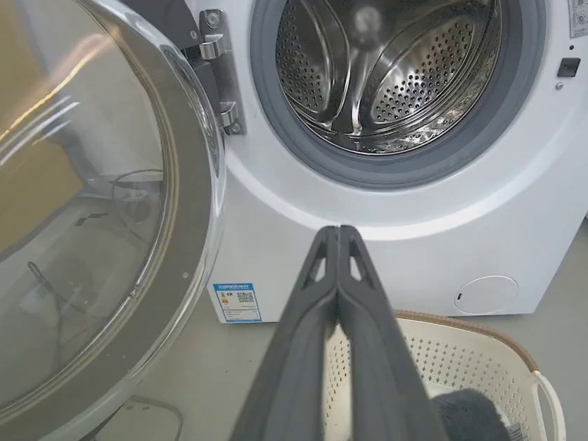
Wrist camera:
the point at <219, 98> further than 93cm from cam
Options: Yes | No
No
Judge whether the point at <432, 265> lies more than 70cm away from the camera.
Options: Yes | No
No
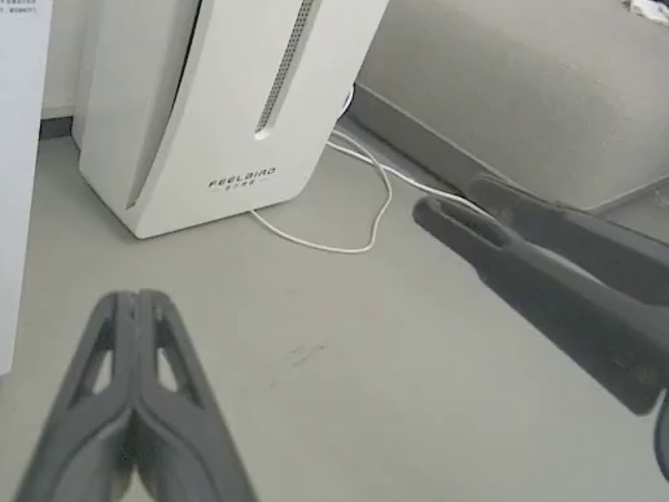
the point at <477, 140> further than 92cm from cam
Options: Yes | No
Yes
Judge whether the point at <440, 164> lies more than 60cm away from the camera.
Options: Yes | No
Yes
